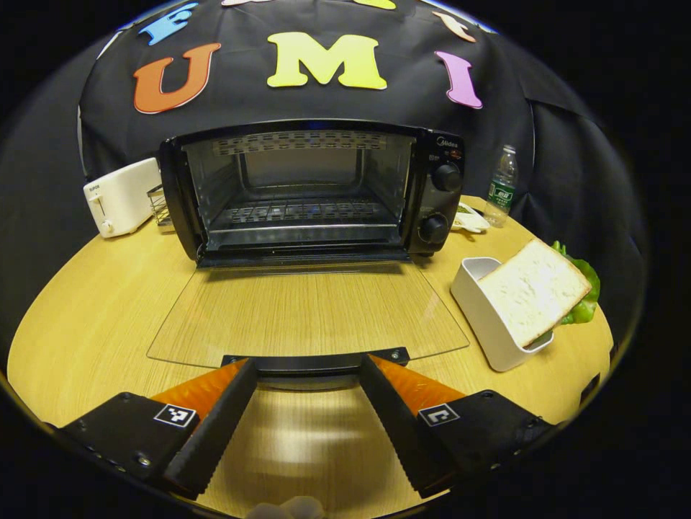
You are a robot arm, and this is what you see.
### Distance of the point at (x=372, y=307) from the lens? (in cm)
That's 23.0 centimeters.

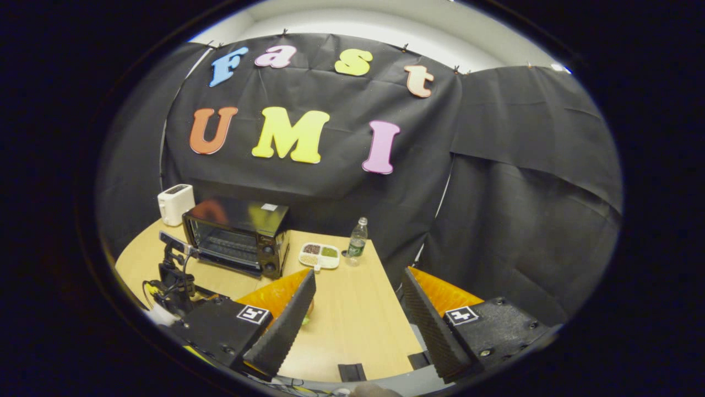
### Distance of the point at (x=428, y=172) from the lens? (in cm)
That's 85.1 centimeters.

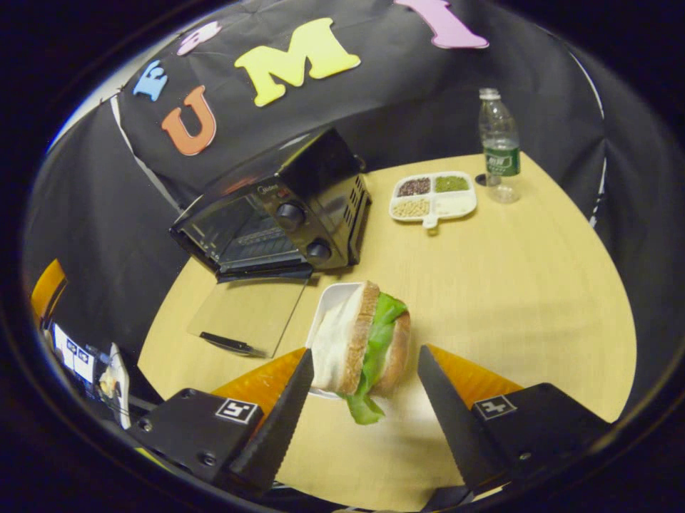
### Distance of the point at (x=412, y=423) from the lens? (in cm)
That's 16.2 centimeters.

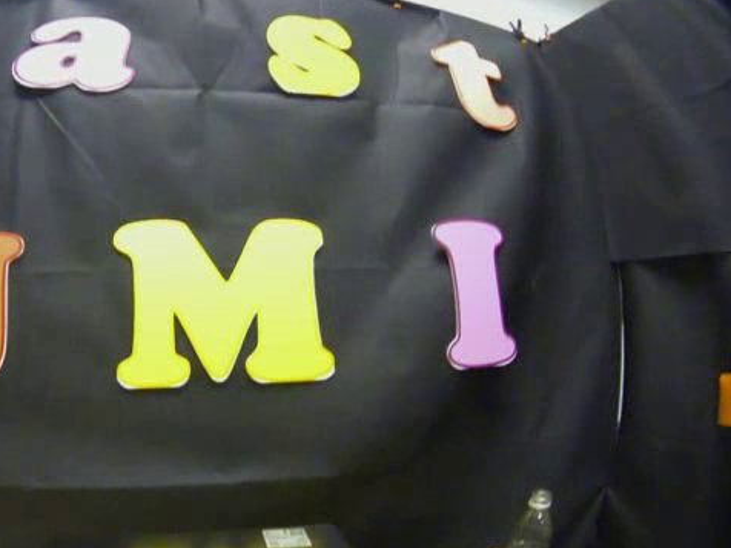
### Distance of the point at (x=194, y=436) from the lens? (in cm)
That's 61.7 centimeters.

